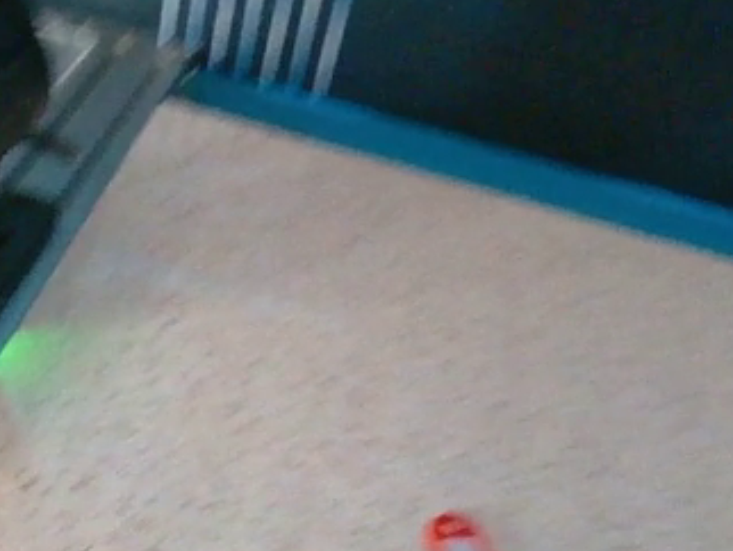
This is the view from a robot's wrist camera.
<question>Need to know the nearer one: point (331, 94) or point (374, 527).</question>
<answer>Point (374, 527).</answer>
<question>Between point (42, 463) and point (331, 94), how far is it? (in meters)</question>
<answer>Approximately 0.374 m.</answer>
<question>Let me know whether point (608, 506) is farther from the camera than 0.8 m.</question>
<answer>No.</answer>
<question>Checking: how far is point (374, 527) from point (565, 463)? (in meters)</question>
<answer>Approximately 0.102 m.</answer>
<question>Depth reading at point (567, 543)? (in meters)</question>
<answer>Approximately 0.360 m.</answer>
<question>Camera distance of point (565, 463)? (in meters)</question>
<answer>Approximately 0.396 m.</answer>
